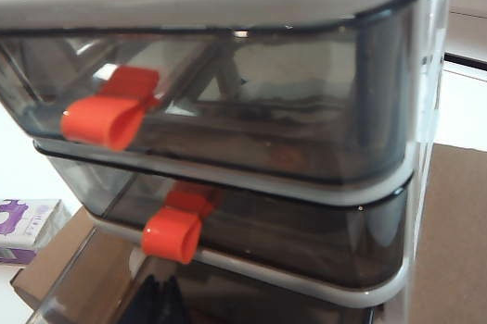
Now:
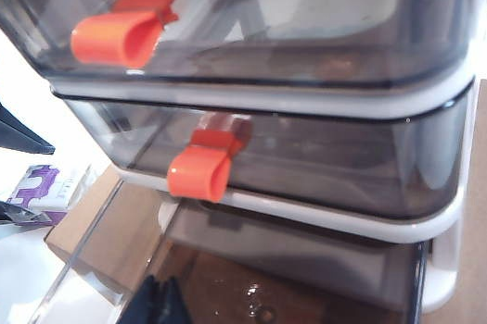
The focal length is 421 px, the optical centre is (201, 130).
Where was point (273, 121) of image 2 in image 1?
[242, 191]
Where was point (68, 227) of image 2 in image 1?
[36, 270]
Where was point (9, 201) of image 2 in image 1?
out of view
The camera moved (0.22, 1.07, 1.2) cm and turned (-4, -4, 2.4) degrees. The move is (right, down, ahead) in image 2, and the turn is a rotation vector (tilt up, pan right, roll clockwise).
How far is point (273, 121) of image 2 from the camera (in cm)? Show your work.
In image 1: (242, 191)
Lens distortion: small
With the camera's turn undone = (242, 191) rotated by (4, 4, -2.4) degrees = (273, 159)
Parallax in y = 159 - 121 = 38 px
Pixels from centre = 159 - 130 = 29 px
Depth = (focal length · move down - pixels from centre · move ahead) / parallax = (421 · 1.07 - 29 · 1.2) / 38 = (450.47 - 34.8) / 38 = 415.67 / 38 = 10.9 cm
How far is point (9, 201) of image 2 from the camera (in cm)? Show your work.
In image 1: out of view, so can't triangulate
Depth ≈ 37.3 cm
